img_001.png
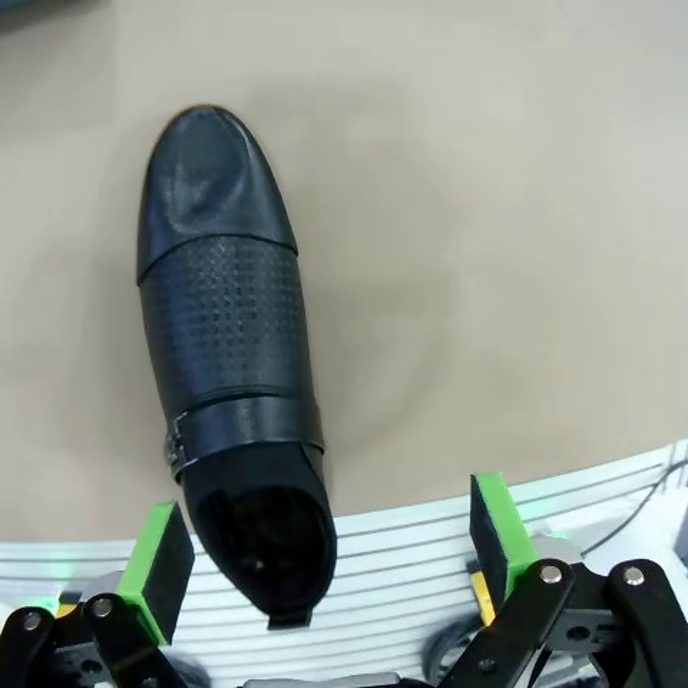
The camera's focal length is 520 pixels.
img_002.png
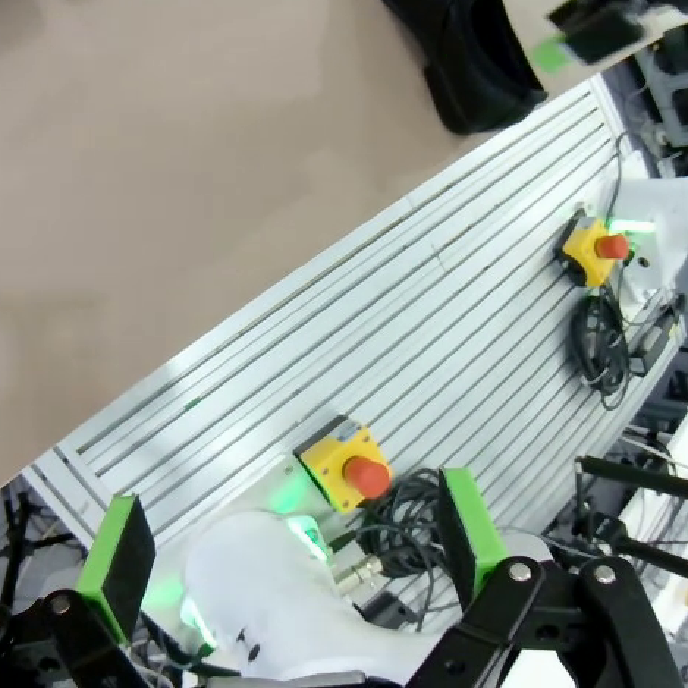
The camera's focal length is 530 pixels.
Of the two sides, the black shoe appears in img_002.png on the right.
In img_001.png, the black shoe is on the left.
